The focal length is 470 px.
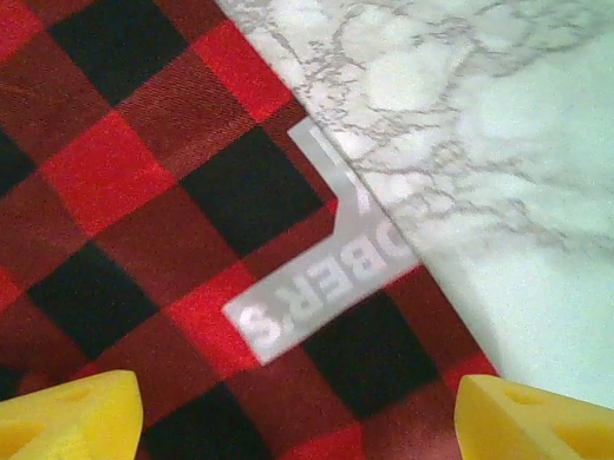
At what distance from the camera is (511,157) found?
0.17 m

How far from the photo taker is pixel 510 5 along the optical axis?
16.4cm

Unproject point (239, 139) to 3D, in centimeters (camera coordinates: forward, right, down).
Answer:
(17.3, -2.6, -3.4)

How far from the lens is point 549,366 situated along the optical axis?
176 mm

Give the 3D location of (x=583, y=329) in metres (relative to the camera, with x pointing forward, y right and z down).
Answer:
(0.174, 0.102, 0.037)

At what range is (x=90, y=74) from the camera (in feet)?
0.57

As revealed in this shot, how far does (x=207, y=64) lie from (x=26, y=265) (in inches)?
4.14

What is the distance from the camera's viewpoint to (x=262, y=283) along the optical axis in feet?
0.58

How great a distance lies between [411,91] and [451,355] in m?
0.10

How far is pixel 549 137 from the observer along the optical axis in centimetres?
16.8

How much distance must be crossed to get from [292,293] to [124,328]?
0.07 metres

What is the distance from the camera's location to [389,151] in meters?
0.17

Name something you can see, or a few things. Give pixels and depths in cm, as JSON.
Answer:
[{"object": "grey lettered label", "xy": [320, 286], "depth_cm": 17.9}]

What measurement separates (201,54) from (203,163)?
0.04m

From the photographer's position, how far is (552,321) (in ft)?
0.57
